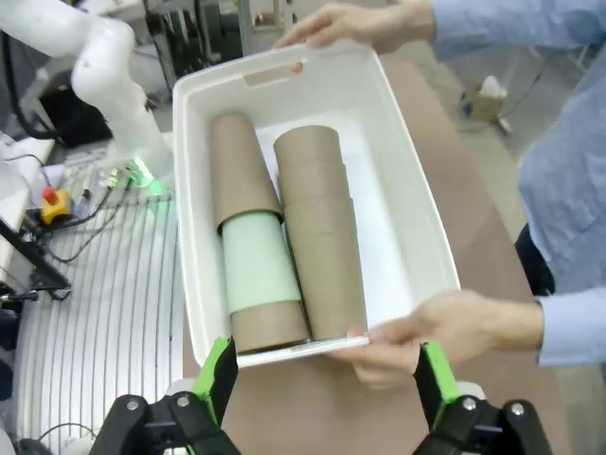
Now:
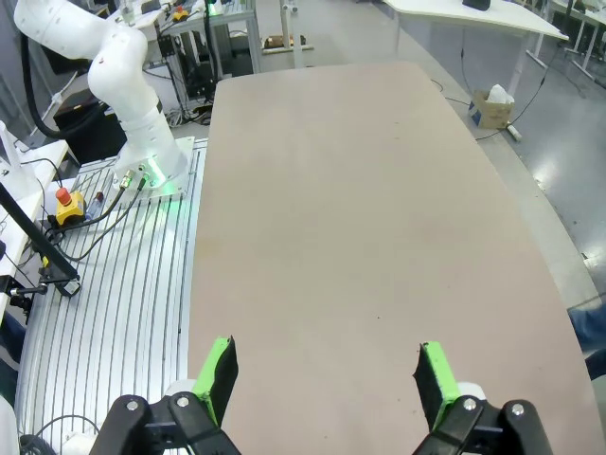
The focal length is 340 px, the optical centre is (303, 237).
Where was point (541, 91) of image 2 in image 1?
[536, 85]
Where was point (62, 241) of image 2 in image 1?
[51, 241]
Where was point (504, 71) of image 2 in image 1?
[499, 63]
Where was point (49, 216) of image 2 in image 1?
[36, 213]
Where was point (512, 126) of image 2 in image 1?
[504, 119]
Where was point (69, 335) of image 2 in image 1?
[62, 341]
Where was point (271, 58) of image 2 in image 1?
[261, 36]
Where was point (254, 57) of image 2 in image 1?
[243, 36]
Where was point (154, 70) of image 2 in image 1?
[141, 48]
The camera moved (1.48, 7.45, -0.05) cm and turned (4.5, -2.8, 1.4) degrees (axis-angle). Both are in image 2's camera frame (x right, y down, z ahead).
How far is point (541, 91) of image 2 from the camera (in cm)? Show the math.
In image 1: (536, 85)
Lens distortion: too large to triangulate
Estimated depth ≈ 245.4 cm
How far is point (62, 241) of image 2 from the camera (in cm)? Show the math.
In image 1: (51, 241)
Lens distortion: too large to triangulate
Estimated depth ≈ 75.9 cm
